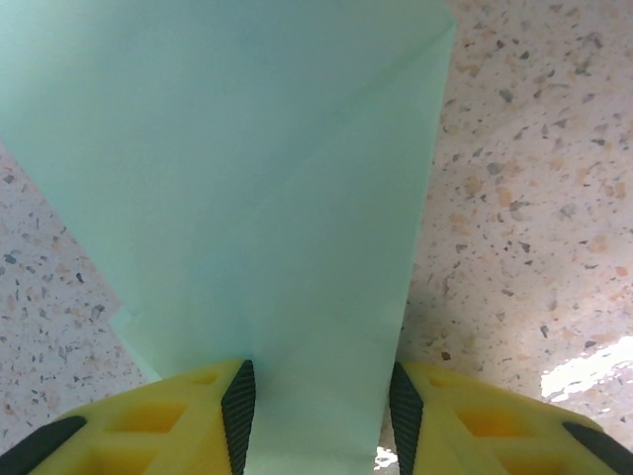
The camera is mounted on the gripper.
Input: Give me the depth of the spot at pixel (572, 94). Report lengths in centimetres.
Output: Around 8.1 centimetres.
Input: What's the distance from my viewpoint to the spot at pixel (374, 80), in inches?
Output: 3.5 inches or so.
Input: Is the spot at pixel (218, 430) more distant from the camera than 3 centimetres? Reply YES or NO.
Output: YES
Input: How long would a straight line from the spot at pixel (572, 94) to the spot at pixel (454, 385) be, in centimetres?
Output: Close to 6.5 centimetres.
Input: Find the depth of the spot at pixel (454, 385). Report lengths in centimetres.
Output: It's about 7.5 centimetres away.
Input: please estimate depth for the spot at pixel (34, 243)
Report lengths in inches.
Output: 4.9 inches or so.
